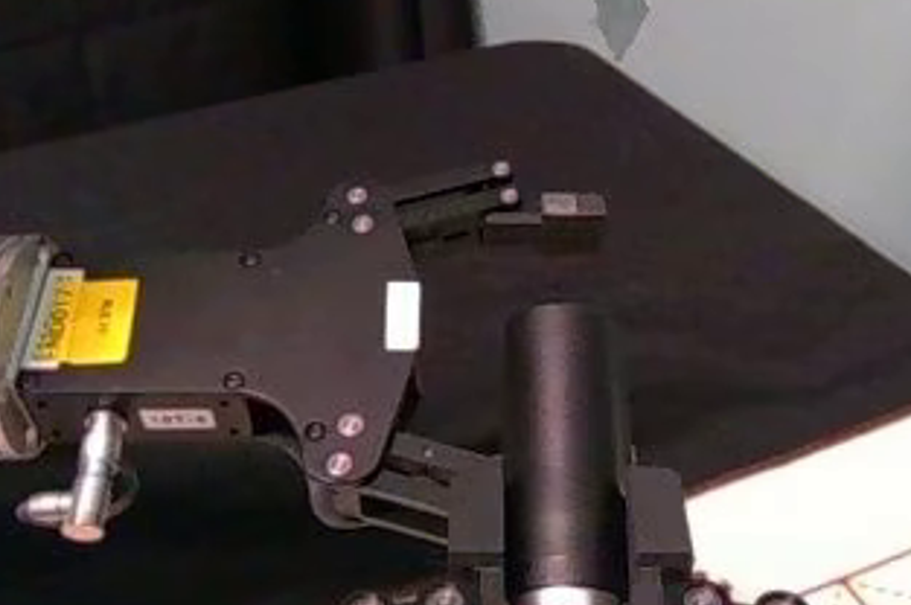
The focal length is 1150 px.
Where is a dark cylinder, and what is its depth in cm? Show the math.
Location: (566, 417)
Edges: (566, 303), (566, 586)
Apparent size = 586 − 303 = 283 px
Actual size ≈ 4.0 cm
Depth = focal length × actual size / apparent size = 1150 × 4.0 / 283 = 16.3 cm
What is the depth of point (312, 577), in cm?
37.5
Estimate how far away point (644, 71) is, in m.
0.720
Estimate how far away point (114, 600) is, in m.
0.371
